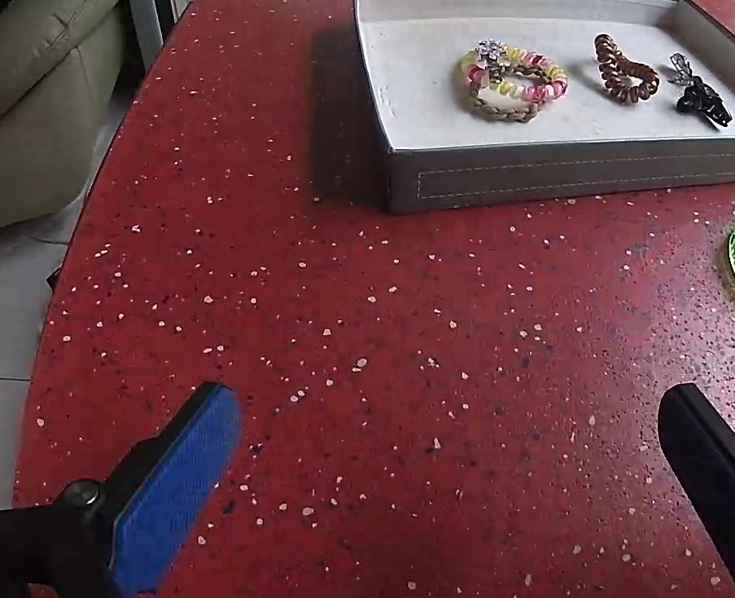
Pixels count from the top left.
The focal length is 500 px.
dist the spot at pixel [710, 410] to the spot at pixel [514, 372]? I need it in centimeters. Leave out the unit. 9.5
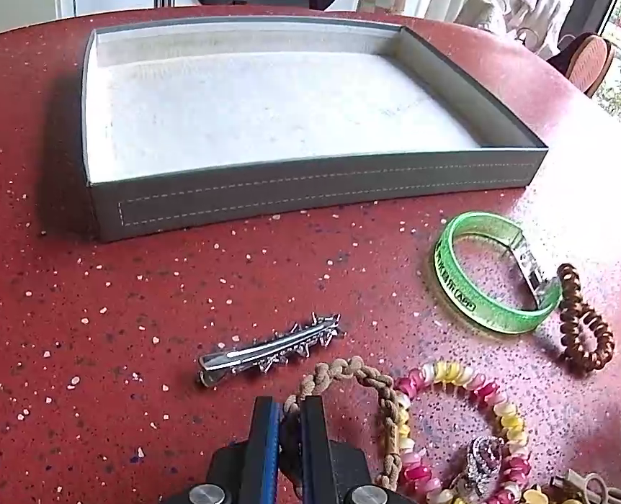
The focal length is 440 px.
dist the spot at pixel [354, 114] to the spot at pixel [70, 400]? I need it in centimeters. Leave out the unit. 25.9
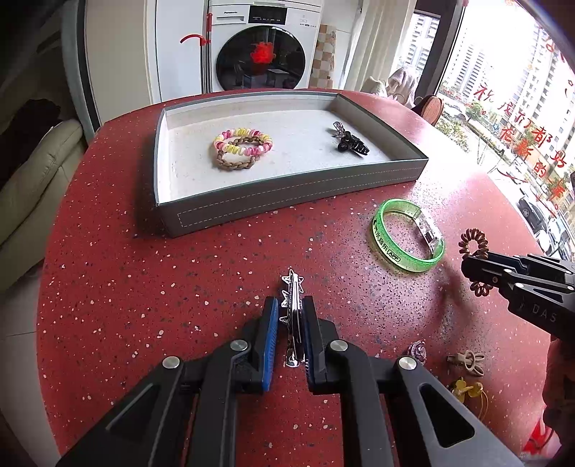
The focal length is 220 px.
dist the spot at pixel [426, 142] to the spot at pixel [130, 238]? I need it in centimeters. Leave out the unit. 49.0
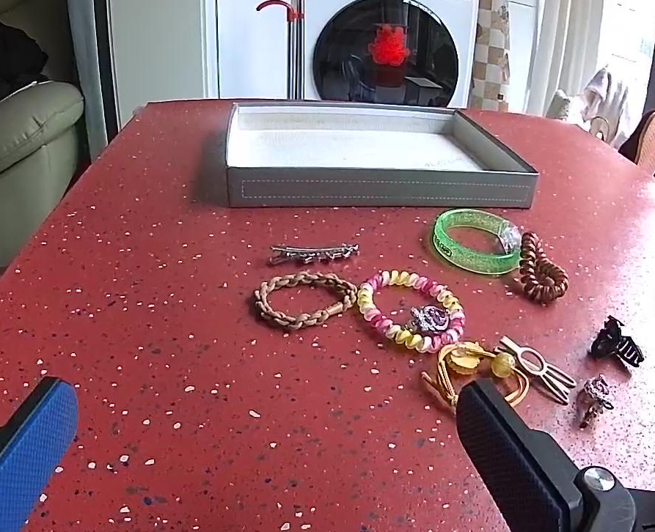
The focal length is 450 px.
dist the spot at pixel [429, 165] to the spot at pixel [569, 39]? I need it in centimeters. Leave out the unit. 112.8
